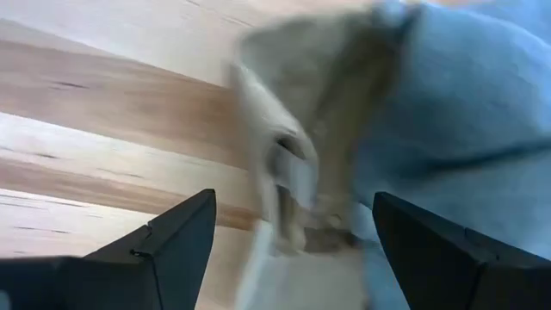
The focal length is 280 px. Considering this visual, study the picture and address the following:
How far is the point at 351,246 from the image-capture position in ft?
0.674

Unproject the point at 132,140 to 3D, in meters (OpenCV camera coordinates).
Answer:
(-0.081, -0.009, 0.155)

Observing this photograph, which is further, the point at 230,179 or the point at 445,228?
the point at 230,179

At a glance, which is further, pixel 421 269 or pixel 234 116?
pixel 234 116

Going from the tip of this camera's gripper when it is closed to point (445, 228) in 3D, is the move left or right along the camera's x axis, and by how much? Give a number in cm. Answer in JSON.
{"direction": "right", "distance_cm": 3.6}

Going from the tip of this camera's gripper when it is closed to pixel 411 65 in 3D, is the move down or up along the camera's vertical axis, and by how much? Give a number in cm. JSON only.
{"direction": "up", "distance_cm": 5.6}

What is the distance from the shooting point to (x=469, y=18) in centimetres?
10.3

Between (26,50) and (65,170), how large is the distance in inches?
2.46

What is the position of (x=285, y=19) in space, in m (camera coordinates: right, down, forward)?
(0.004, -0.073, 0.146)

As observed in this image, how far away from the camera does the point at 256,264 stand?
0.675 feet

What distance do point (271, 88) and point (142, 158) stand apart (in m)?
0.084

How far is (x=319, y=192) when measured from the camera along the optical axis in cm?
18.3

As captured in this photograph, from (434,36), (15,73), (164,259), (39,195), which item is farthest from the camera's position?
(39,195)

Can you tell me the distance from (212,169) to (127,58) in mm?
74

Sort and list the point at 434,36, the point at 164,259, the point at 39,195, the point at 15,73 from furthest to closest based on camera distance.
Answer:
the point at 39,195, the point at 15,73, the point at 434,36, the point at 164,259

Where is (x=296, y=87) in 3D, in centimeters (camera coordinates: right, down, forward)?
(1.1, -3.9, 15.6)

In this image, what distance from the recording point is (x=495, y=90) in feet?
0.342

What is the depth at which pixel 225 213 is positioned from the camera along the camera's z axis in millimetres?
184

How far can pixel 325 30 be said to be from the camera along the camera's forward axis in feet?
0.459

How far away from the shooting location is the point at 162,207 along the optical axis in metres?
0.174

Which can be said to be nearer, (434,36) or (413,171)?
(434,36)

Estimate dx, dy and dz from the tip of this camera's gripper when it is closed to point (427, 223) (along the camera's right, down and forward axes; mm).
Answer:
(32, 0, -31)

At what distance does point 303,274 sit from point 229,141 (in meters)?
0.122

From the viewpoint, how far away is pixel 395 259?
88 millimetres

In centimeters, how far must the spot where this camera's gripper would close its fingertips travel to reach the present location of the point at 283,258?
11.3

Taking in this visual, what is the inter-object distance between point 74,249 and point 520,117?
0.790ft

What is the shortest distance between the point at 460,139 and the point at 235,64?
0.369 feet
